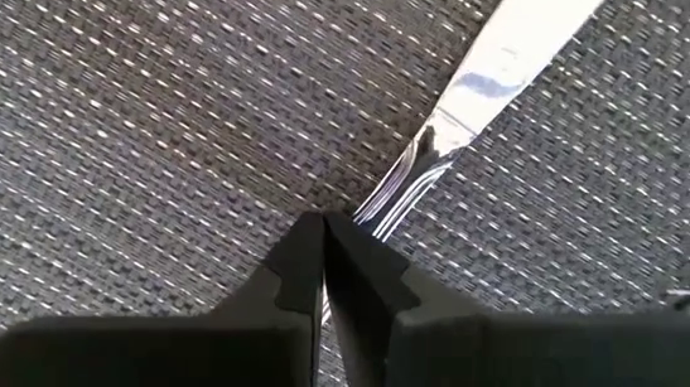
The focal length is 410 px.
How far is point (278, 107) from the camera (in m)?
0.110
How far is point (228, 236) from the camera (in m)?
0.117
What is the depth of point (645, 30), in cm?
10.2
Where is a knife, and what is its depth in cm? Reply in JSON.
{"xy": [519, 20], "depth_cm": 10.3}
